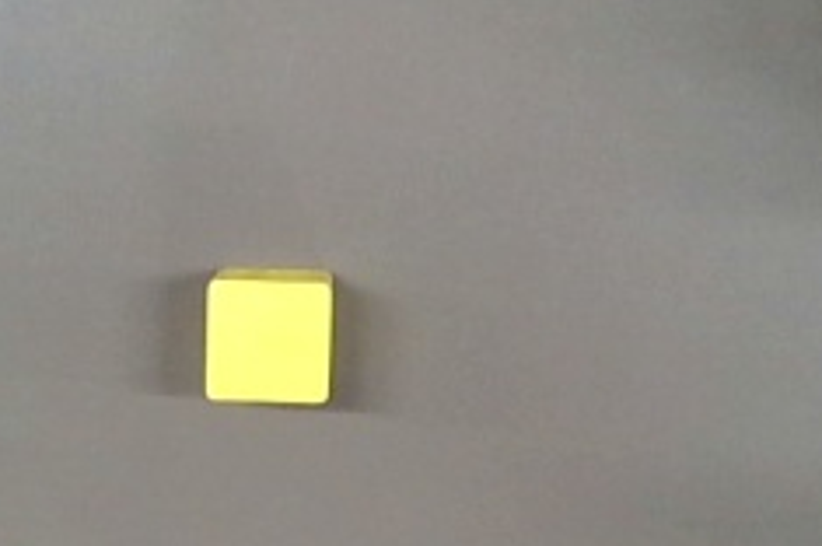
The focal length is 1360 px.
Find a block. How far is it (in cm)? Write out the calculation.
Pixel: (267, 344)
Opposite edges: (205, 333), (338, 340)
Apparent size = sqrt((338 - 205)**2 + (340 - 333)**2) = 133 px
Real size ~ 5.3 cm
Distance = focal length * real size / apparent size = 1360 * 5.3 / 133 = 54.2 cm
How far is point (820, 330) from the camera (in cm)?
59.2
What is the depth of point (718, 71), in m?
0.58
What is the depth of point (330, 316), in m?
0.54
